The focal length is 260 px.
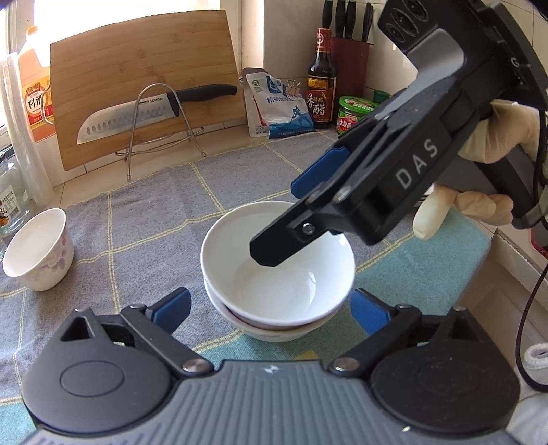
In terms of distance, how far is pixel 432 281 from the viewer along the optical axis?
242 millimetres

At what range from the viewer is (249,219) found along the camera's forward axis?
7.41 inches

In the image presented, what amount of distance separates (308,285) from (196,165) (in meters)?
0.325

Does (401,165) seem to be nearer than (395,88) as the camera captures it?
Yes

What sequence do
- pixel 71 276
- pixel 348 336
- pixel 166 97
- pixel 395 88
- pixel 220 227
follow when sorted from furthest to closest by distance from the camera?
pixel 395 88, pixel 166 97, pixel 71 276, pixel 348 336, pixel 220 227

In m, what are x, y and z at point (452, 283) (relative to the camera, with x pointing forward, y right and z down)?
(0.236, 0.211, 0.064)

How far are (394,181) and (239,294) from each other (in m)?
0.128

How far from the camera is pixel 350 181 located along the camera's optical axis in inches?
3.42

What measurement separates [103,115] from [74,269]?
254 mm

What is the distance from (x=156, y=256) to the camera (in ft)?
0.869

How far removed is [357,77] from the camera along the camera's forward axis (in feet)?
1.730

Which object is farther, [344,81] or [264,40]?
[344,81]

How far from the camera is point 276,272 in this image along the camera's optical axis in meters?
0.188

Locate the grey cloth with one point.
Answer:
(154, 212)

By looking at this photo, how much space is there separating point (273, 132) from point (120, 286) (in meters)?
0.412

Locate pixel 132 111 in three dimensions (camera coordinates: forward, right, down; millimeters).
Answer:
(347, -232, -195)

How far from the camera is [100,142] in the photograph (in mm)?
337

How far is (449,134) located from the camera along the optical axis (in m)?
0.074
